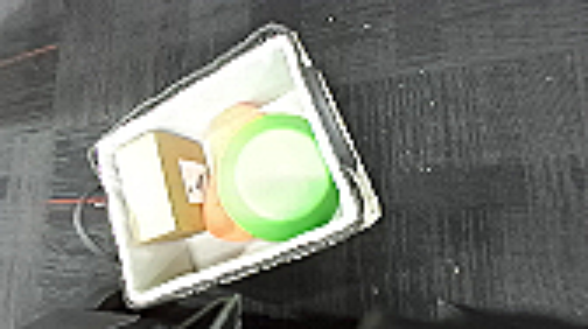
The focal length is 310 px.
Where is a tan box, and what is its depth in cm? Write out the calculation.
Location: (159, 159)
Edge pixels: (161, 134), (161, 239)
Size in the image = 239 - 134 = 105 px
Actual size: about 17.1 cm
Distance from the camera = focal length * actual size / size in the image = 310 * 17.1 / 105 = 50.5 cm
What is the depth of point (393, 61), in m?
0.513
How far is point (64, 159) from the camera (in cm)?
80.9
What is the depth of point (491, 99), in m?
0.451
